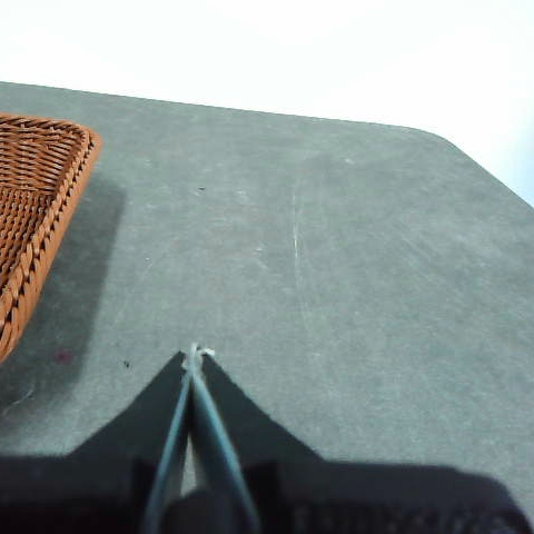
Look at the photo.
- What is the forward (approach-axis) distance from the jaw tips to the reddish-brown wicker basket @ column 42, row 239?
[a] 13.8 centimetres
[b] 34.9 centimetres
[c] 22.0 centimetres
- a
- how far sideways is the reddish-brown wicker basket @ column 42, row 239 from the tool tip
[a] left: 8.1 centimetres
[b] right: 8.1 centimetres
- a
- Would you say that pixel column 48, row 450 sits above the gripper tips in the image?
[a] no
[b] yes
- a
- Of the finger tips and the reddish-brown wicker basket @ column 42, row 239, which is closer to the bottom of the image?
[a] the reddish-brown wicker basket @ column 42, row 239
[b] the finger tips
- b
